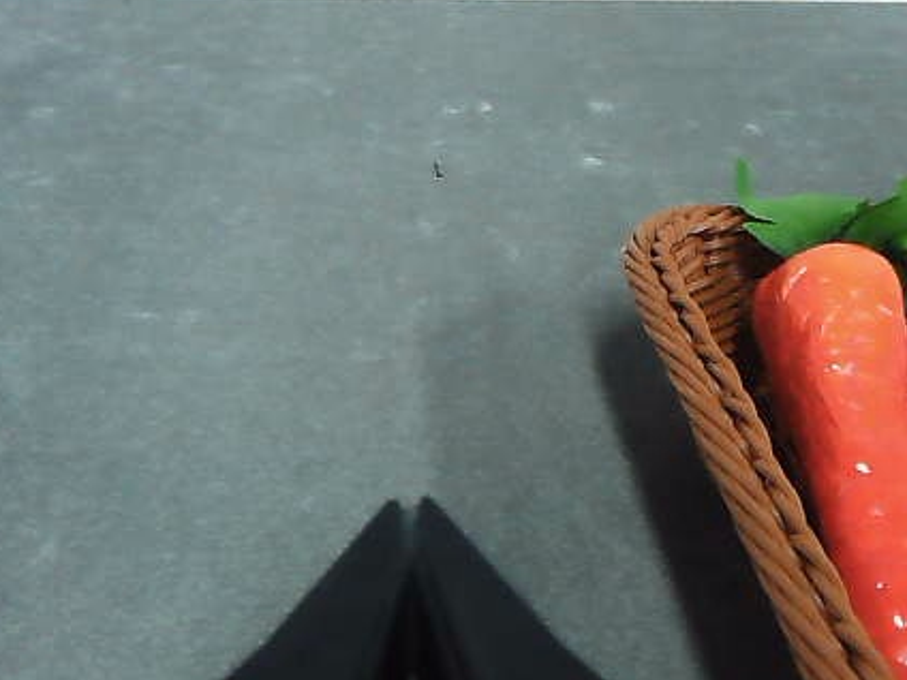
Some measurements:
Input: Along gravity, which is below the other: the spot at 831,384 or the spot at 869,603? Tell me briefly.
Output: It's the spot at 869,603.
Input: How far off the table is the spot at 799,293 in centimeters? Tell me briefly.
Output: It's 6.6cm up.
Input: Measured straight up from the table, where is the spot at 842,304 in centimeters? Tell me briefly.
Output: It's 6.8cm up.
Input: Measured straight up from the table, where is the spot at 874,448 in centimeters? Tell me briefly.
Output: Its height is 5.0cm.
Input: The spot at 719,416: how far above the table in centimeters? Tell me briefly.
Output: Its height is 6.6cm.
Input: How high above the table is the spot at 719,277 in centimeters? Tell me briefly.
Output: It's 5.0cm up.
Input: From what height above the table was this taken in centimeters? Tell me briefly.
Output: It's 21.4cm up.
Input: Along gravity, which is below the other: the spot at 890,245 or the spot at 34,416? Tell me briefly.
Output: It's the spot at 34,416.
